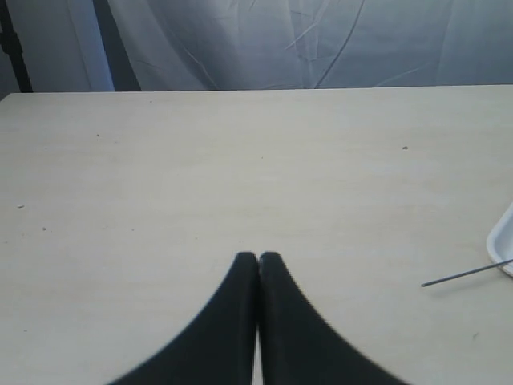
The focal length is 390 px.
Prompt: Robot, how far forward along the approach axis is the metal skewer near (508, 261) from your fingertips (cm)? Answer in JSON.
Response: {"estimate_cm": 18.3}

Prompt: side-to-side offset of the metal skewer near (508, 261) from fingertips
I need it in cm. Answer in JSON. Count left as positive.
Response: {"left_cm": -20.8}

